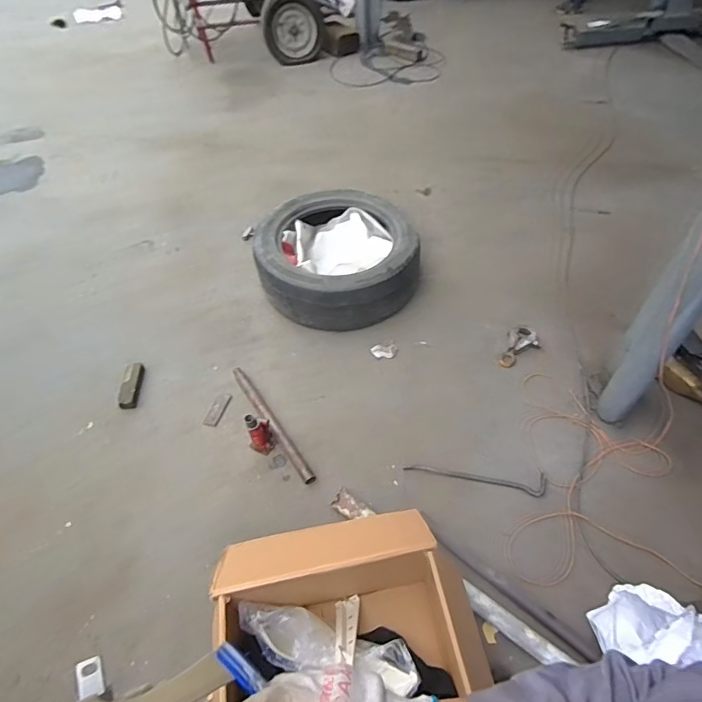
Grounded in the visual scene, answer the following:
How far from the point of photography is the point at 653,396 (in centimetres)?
157.1

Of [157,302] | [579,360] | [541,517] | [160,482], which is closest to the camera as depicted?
[541,517]

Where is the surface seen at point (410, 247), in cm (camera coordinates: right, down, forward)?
(24.9, -41.8, 191.9)

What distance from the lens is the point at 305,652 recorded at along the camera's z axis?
3.616ft

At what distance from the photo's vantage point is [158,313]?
2066 mm

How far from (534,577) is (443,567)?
48.0 centimetres

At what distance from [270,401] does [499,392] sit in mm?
888

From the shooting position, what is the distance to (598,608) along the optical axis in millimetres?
1251

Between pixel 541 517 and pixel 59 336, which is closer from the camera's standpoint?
pixel 541 517

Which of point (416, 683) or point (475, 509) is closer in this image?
point (416, 683)

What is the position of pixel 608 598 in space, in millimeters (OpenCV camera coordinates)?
(772, 742, 1267)

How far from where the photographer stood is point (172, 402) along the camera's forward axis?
180.9 centimetres

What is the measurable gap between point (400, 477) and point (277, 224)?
1.23 meters

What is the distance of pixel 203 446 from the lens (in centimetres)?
165.9

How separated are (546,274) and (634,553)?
1.32 m

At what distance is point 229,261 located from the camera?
229.3 centimetres

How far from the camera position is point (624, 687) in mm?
326

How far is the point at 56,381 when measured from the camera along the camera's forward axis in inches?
74.31

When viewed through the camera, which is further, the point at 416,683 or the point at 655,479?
the point at 655,479

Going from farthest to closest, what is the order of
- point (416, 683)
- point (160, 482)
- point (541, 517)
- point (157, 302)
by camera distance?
1. point (157, 302)
2. point (160, 482)
3. point (541, 517)
4. point (416, 683)

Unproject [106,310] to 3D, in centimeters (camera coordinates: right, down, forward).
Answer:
(-102.4, -16.3, 206.6)

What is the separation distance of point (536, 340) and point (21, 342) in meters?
2.08

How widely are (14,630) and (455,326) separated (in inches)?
69.46
